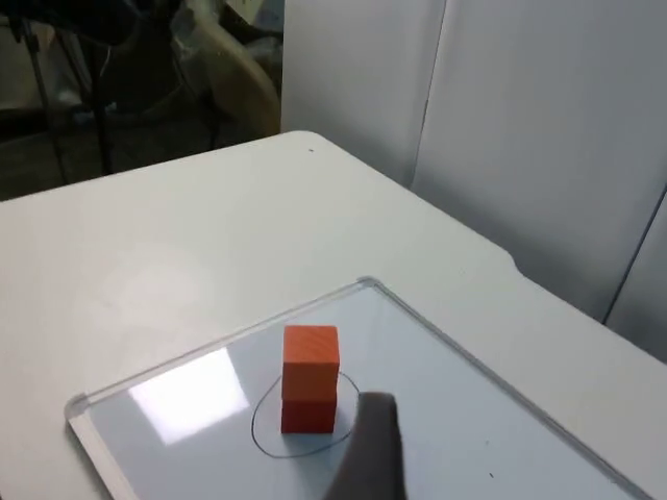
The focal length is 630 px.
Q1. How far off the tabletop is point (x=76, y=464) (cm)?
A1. around 0.0 centimetres

